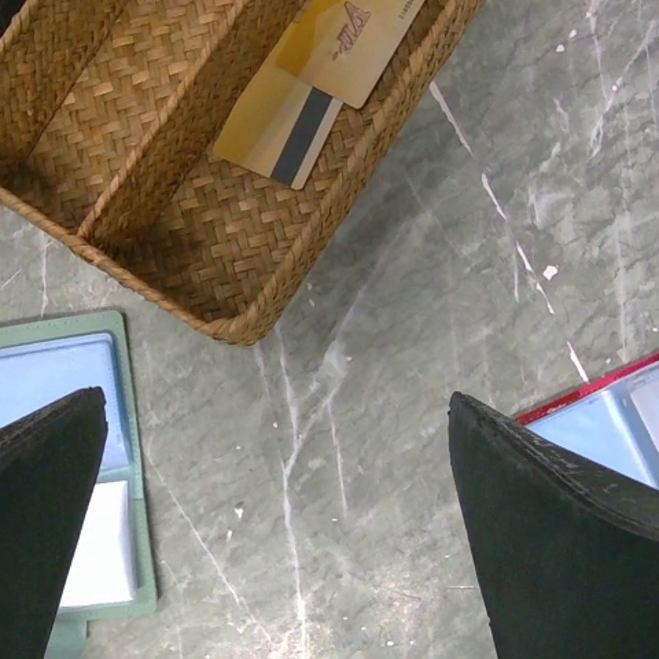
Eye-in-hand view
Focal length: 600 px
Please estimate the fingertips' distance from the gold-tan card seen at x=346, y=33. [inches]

The fingertips are 9.9 in from the gold-tan card seen at x=346, y=33.

